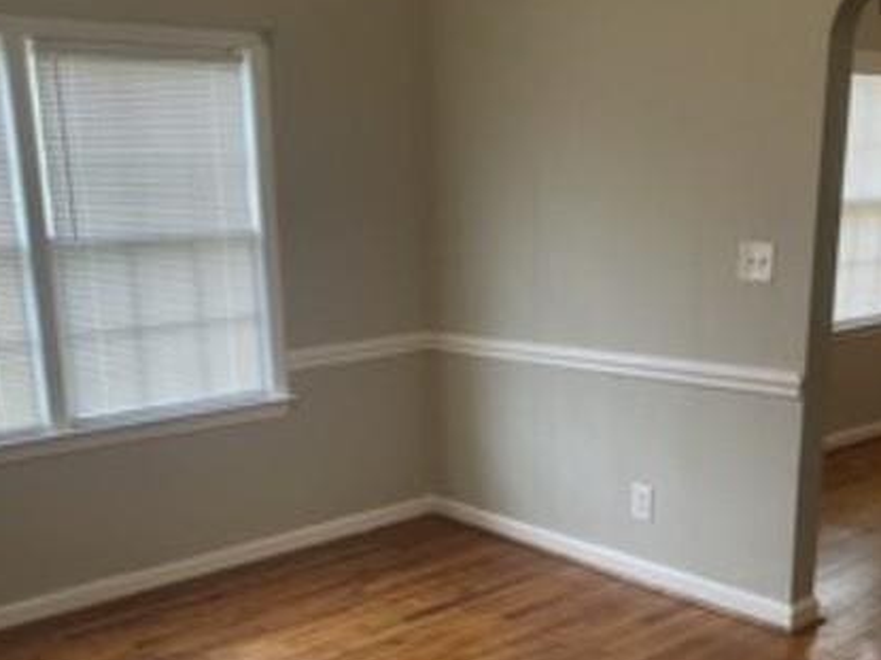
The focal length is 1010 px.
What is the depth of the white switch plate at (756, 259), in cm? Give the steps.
Edge pixels: (756, 240), (755, 283)
Actual size ≈ 14.0 cm
Apparent size = √((756 − 755)² + (283 − 240)²) = 43 px
Depth = focal length × actual size / apparent size = 1010 × 14.0 / 43 = 328.8 cm
